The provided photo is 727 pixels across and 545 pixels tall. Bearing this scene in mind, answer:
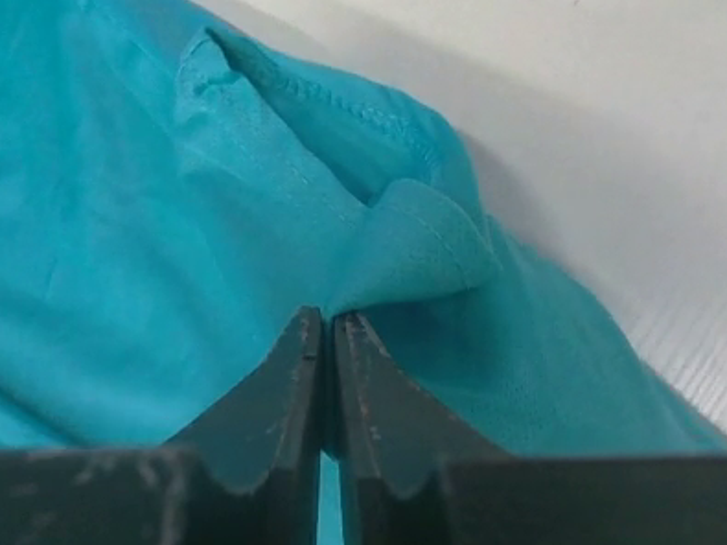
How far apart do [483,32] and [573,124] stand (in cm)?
5.1

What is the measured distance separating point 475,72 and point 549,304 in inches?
3.87

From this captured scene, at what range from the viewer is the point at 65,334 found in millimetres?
311

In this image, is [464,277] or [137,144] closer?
[464,277]

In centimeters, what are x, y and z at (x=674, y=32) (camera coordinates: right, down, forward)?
(11.3, -8.8, 26.2)

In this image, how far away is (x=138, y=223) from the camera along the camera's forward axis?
0.303m

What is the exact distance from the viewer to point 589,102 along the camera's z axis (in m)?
0.267

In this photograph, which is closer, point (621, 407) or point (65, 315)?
point (621, 407)

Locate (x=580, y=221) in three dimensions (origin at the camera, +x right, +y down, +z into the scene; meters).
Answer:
(0.079, -0.019, 0.264)

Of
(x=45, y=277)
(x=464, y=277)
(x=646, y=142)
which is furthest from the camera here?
(x=45, y=277)

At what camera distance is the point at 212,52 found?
0.253 meters

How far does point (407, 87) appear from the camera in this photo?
0.286 metres

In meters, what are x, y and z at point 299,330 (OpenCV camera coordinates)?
(-0.012, 0.010, 0.130)

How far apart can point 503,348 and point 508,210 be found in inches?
2.52

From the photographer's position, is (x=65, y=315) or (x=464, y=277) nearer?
(x=464, y=277)

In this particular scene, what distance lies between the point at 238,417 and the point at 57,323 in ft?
0.825

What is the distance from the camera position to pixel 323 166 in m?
0.239

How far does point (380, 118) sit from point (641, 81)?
0.324 ft

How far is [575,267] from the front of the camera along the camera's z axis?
26.2 cm

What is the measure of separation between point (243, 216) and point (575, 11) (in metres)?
0.147

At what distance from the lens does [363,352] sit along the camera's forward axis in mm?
117

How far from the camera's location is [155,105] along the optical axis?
0.300 meters

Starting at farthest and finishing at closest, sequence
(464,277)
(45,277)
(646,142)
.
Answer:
(45,277) → (646,142) → (464,277)
